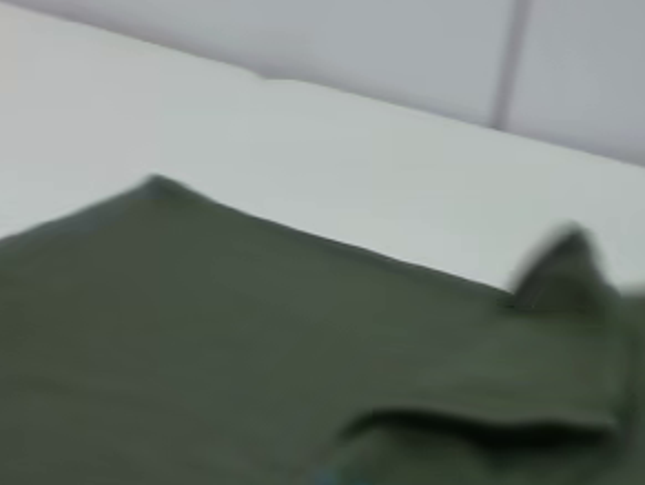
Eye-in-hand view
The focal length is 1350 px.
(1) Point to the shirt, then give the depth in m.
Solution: (76, 470), 0.439 m
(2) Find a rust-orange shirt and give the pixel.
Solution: I'd need a view that shows the rust-orange shirt, and this one doesn't.
